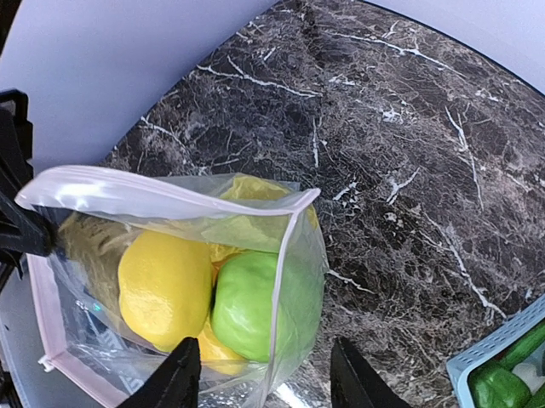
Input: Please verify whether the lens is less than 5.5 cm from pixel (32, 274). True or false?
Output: false
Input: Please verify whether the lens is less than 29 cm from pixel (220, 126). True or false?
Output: false
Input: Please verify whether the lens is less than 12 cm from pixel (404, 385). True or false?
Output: false
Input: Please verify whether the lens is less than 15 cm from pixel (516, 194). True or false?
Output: false
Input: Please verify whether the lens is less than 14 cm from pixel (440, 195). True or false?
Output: false
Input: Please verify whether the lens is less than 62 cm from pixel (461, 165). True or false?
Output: true
